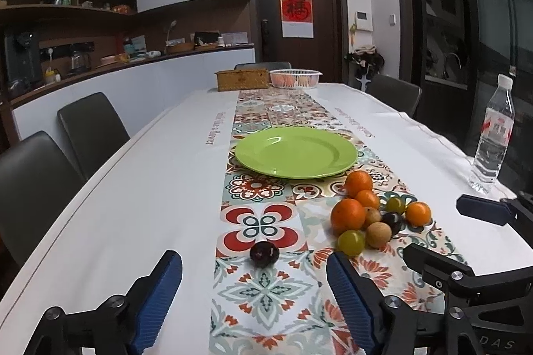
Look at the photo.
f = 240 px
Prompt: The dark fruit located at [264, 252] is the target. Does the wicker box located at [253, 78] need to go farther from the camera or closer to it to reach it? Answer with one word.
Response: closer

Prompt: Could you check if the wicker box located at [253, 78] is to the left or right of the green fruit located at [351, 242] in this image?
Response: left

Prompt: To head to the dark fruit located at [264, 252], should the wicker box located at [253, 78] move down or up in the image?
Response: down

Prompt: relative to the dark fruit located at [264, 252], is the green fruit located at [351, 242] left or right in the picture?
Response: right

